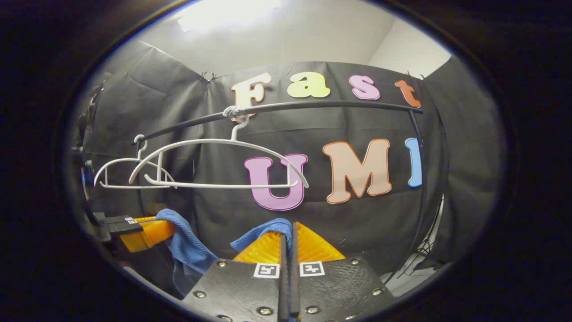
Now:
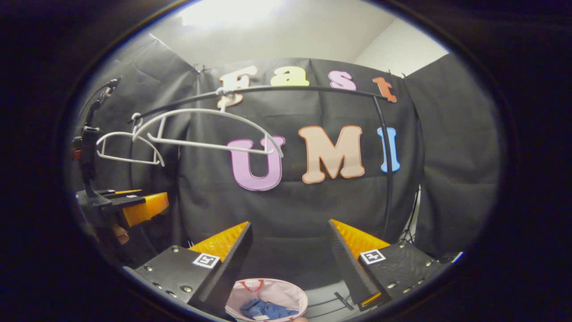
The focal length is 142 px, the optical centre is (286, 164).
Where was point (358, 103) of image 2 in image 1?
[384, 113]
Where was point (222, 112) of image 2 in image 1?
[233, 140]
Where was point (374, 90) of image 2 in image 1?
[397, 95]
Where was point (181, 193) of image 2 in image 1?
[198, 211]
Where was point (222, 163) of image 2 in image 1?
[240, 182]
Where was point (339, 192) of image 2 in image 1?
[365, 209]
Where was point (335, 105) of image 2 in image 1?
[361, 116]
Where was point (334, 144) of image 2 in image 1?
[361, 160]
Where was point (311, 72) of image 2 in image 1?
[330, 77]
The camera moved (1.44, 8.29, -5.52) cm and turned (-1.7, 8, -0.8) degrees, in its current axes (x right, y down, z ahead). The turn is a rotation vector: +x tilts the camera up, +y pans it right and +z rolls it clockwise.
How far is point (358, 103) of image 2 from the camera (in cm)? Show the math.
In image 1: (384, 113)
Lens distortion: too large to triangulate
Depth by eye ≈ 75.0 cm
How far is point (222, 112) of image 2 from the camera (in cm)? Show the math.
In image 1: (233, 140)
Lens distortion: too large to triangulate
Depth by eye ≈ 30.5 cm
